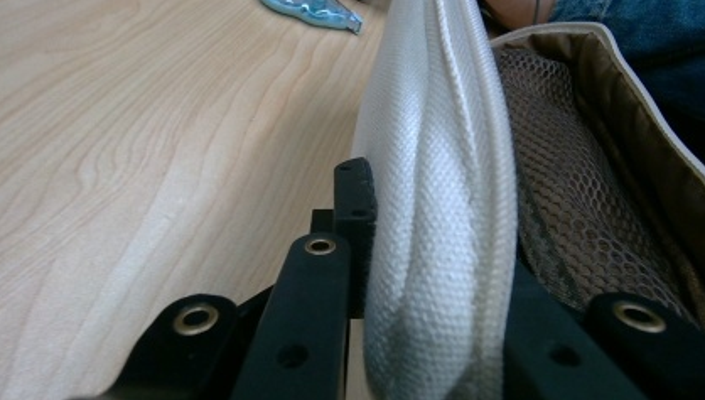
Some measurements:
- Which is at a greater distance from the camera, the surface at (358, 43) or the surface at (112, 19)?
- The surface at (358, 43).
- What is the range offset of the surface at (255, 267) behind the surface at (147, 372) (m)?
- 0.118 m.
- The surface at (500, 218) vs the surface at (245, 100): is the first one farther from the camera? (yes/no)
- No.
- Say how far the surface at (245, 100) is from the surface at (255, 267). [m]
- 0.115 m.
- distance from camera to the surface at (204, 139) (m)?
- 0.205 m.
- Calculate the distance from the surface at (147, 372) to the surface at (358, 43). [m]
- 0.303 m.
